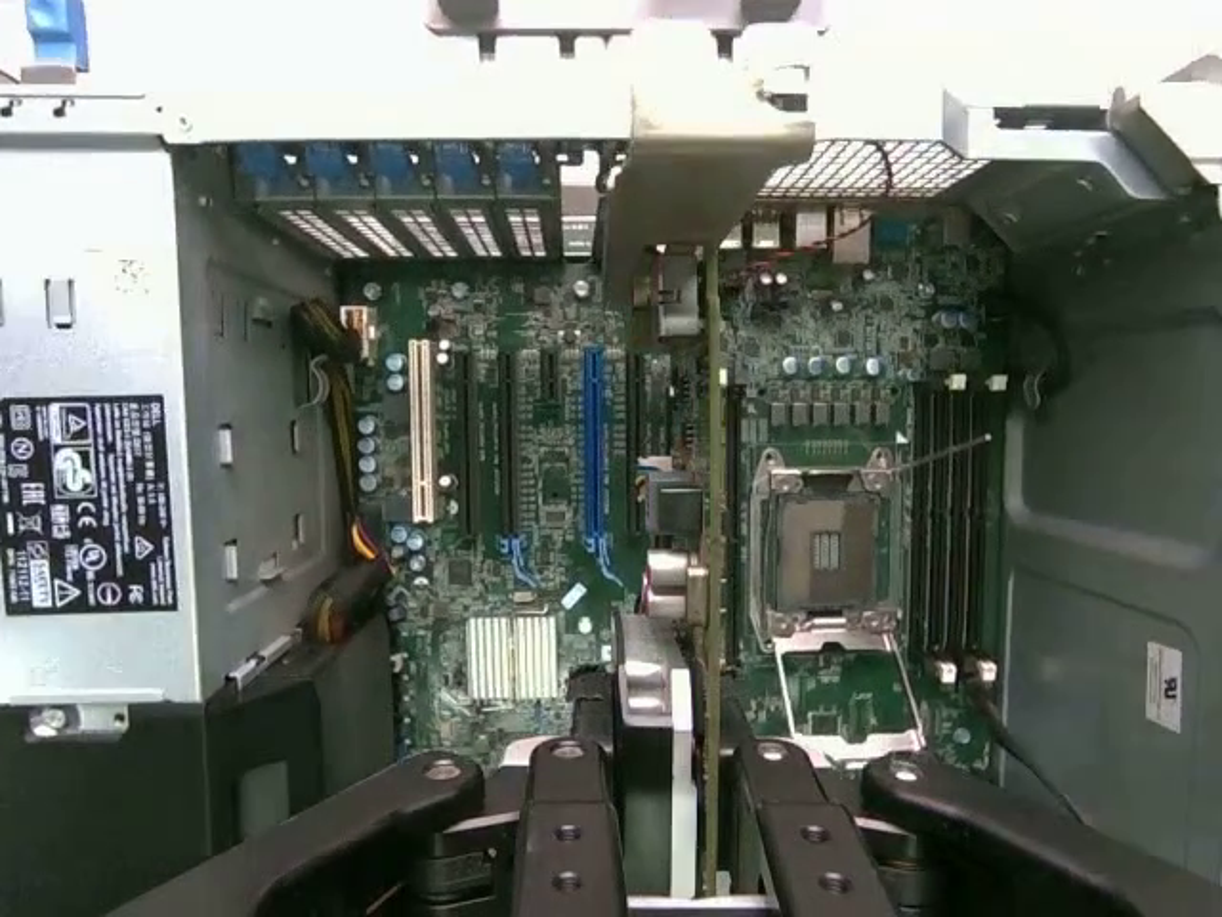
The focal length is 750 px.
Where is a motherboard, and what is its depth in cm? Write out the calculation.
Pixel: (531, 447)
Edges: (361, 493), (999, 493)
Apparent size = 999 - 361 = 638 px
Physical size ~ 31.9 cm
Depth = focal length * physical size / apparent size = 750 * 31.9 / 638 = 37.5 cm
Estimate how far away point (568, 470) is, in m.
0.370
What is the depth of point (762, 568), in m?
0.376
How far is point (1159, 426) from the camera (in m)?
0.273
